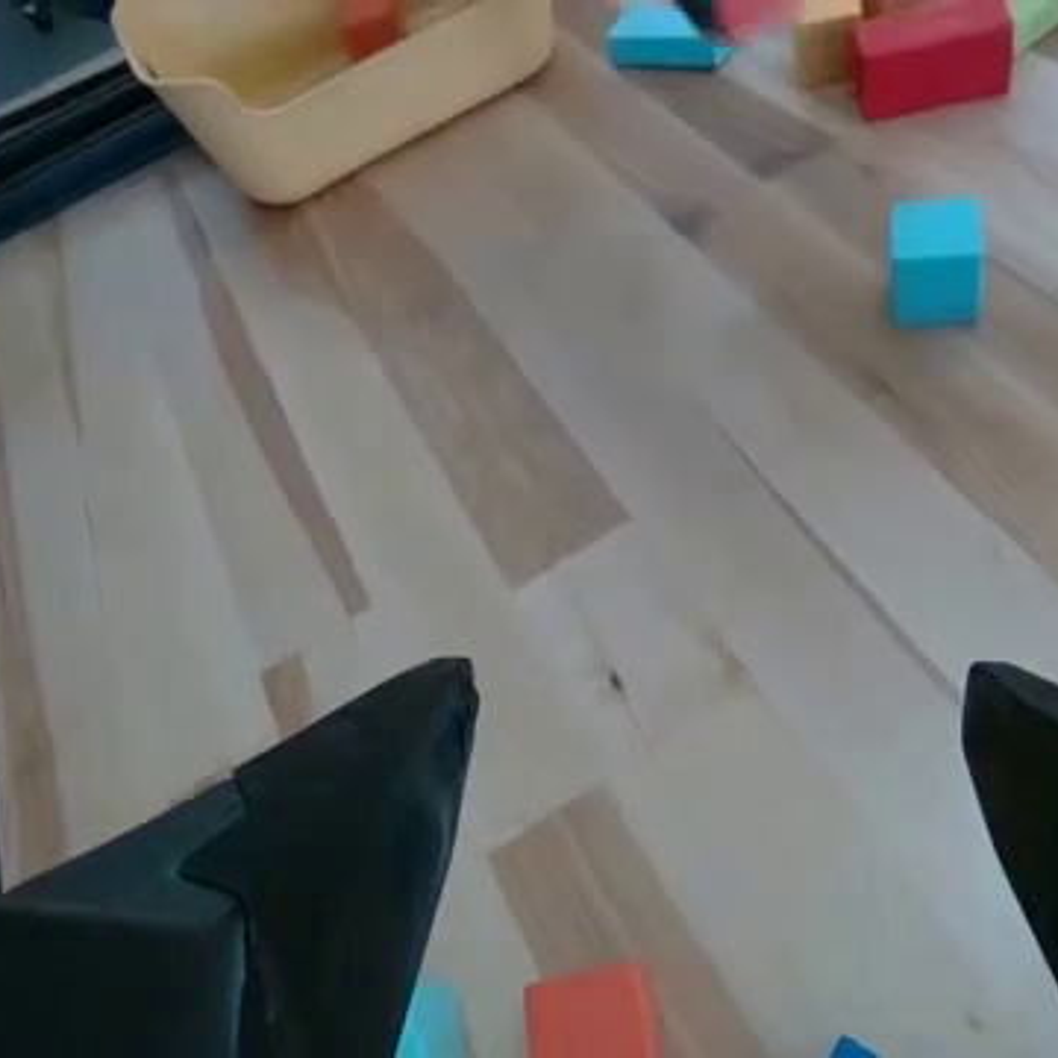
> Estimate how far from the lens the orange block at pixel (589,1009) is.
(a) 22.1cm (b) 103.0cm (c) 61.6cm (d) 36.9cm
a
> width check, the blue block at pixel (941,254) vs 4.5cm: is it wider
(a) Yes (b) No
b
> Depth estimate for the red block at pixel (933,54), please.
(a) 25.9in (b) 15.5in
b
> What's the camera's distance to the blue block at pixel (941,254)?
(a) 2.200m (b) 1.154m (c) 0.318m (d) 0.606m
c
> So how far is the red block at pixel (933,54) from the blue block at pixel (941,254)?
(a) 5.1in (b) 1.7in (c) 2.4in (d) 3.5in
a
